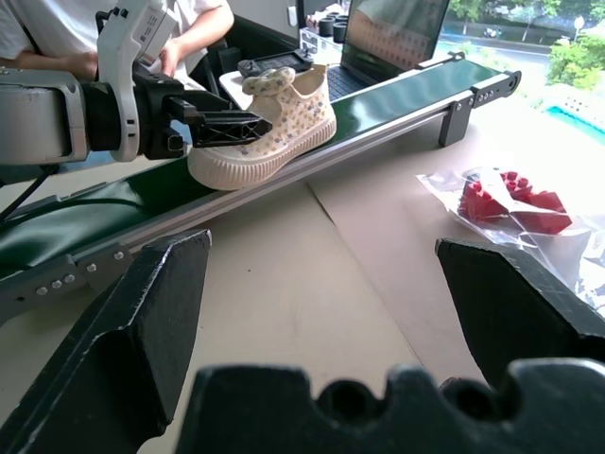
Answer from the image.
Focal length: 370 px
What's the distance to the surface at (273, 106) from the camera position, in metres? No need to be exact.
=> 0.34 metres.
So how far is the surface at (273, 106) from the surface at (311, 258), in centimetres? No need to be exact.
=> 15 centimetres.
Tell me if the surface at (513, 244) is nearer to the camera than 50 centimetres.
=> Yes.
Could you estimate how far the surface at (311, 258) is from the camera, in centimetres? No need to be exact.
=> 35 centimetres.
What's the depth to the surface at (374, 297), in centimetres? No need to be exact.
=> 32 centimetres.
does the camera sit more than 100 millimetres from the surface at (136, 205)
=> Yes.
